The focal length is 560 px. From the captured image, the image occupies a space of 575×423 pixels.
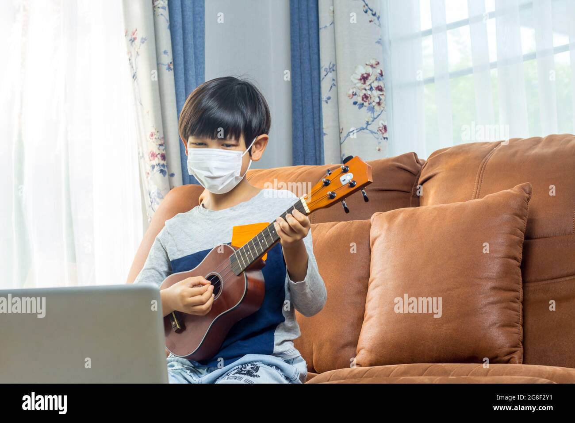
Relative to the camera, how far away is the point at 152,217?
6.57ft

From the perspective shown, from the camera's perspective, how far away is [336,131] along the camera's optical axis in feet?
7.40

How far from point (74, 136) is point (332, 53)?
106 cm

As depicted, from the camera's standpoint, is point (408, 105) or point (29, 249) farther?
point (408, 105)

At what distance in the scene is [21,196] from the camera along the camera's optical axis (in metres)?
1.82

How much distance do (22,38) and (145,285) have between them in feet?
5.15

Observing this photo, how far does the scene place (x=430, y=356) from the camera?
3.73ft

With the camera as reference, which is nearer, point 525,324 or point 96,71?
point 525,324

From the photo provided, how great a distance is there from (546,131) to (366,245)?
0.82m

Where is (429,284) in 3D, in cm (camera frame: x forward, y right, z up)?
(117, 30, -15)

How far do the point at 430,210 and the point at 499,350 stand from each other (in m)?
0.35

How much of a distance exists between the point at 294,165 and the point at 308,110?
9.6 inches

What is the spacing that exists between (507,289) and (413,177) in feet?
1.68

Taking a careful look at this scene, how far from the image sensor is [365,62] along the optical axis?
7.14 feet

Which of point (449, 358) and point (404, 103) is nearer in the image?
point (449, 358)

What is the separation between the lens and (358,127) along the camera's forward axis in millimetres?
2166

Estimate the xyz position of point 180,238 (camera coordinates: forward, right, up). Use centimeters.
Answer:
(117, -22, -6)

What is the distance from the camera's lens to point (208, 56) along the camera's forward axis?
238 cm

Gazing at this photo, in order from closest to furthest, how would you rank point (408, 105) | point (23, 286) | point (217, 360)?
point (217, 360) → point (23, 286) → point (408, 105)

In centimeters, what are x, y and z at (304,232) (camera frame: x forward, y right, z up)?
(92, 3, -4)

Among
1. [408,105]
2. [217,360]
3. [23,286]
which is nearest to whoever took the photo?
[217,360]

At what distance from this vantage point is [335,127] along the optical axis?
7.39ft

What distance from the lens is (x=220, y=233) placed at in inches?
44.4
